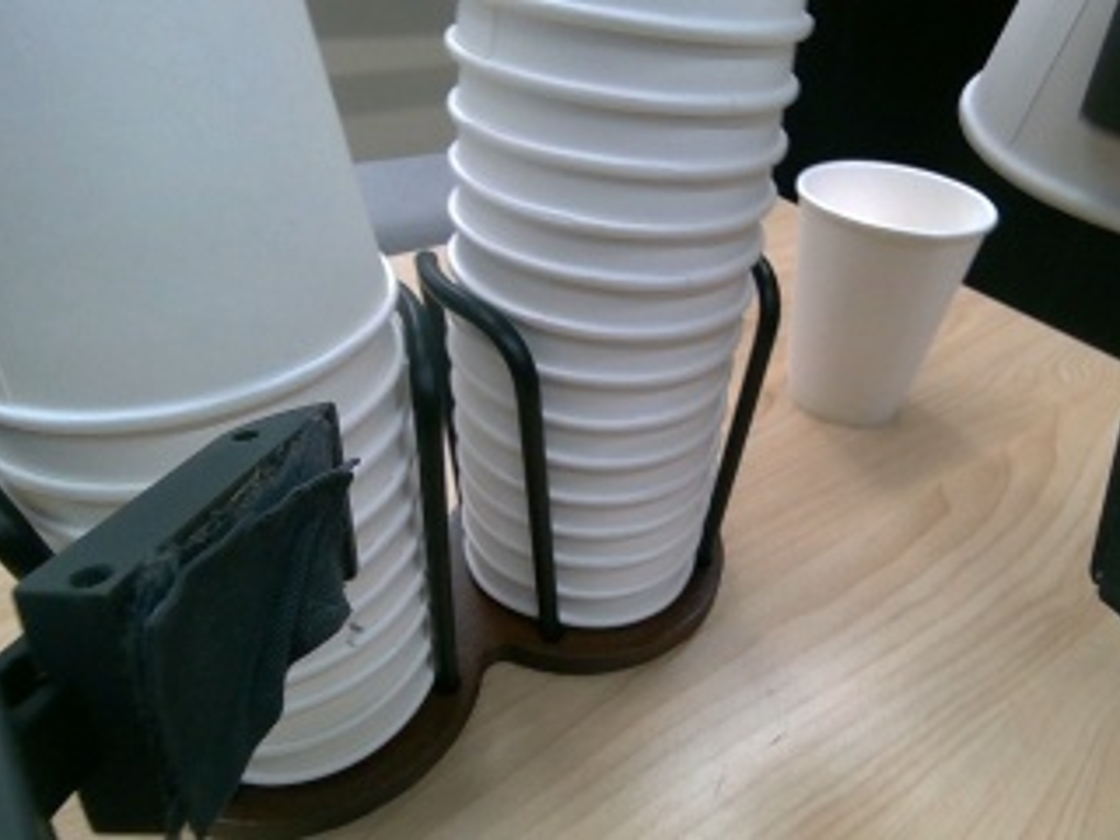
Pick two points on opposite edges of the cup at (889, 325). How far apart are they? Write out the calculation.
Real span ≈ 12.8 cm
Edges: (884, 423), (899, 164)
Span in the image = √((899 − 884)² + (423 − 164)²) = 259 px
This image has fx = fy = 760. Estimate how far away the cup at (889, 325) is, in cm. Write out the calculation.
Distance from the camera = focal length × real span / span in the image = 760 × 12.8 / 259 = 37.6 cm
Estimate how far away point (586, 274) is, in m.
0.179
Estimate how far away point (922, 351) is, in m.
0.362
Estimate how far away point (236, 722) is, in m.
0.070
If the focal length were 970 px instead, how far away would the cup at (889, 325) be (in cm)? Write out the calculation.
Distance from the camera = focal length × real span / span in the image = 970 × 12.8 / 259 = 47.9 cm
